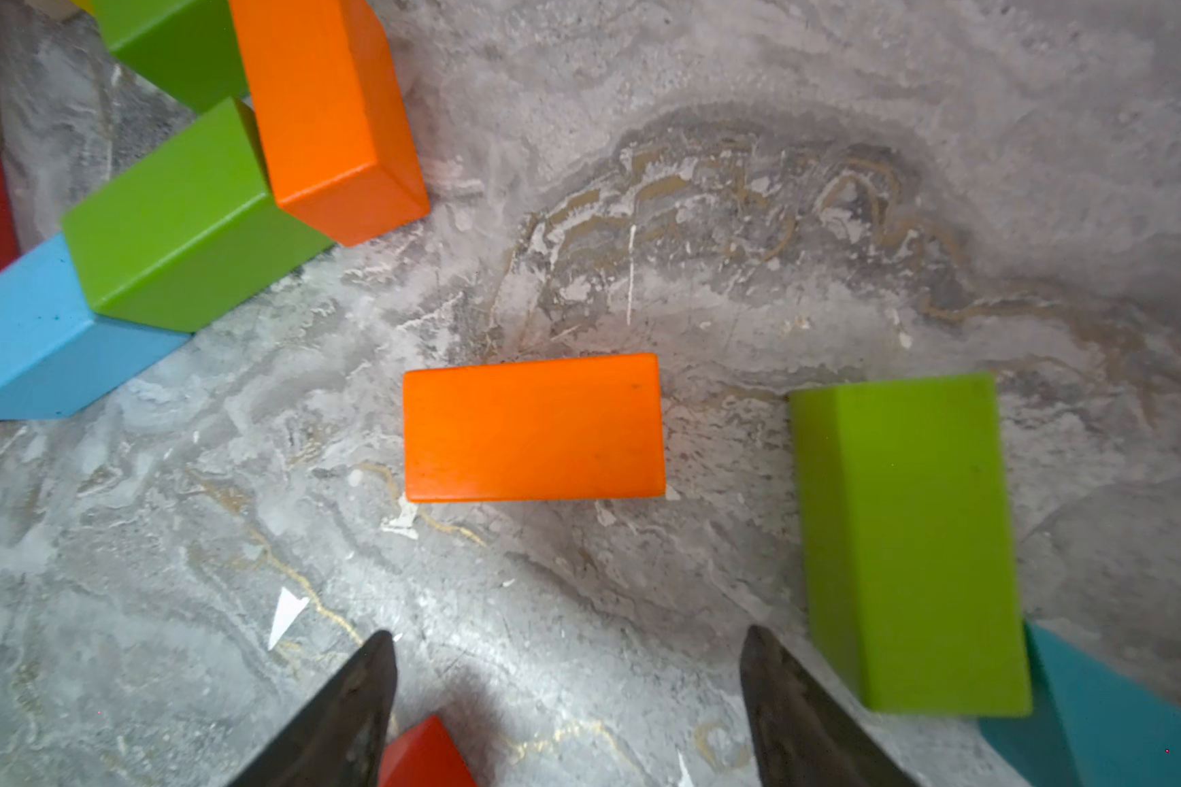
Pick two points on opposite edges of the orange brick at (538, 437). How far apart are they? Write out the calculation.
Physical span ~ 6.0 cm
Endpoints: (403, 448), (663, 427)
Span in the image = sqrt((663 - 403)**2 + (448 - 427)**2) = 261 px
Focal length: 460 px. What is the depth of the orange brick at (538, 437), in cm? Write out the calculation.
Depth = focal length * physical span / span in the image = 460 * 6.0 / 261 = 10.6 cm
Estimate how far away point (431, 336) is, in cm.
13.8
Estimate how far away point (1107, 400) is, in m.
0.110
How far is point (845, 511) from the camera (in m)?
0.092
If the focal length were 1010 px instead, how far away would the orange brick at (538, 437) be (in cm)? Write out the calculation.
Depth = focal length * physical span / span in the image = 1010 * 6.0 / 261 = 23.2 cm
